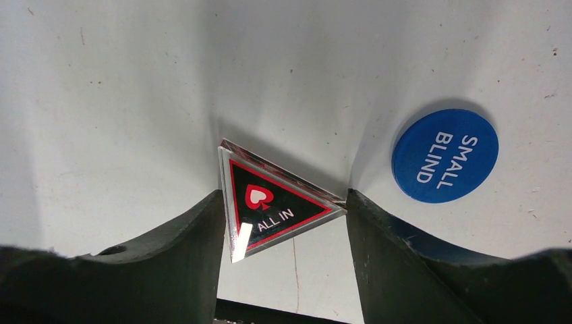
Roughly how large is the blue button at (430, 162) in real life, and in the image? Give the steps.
Actual size: about 4.9 cm
Edges: (396, 180), (494, 131)
Size in pixels = sqrt((494 - 396)^2 + (180 - 131)^2) = 110 px
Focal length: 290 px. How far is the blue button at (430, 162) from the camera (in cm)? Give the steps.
Distance from the camera = focal length * actual size / size in pixels = 290 * 4.9 / 110 = 12.9 cm
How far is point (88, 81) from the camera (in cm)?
12.4
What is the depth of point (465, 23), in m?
0.113
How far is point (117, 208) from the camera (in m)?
0.154
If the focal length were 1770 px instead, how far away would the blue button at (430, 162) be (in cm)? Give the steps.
Distance from the camera = focal length * actual size / size in pixels = 1770 * 4.9 / 110 = 78.8 cm
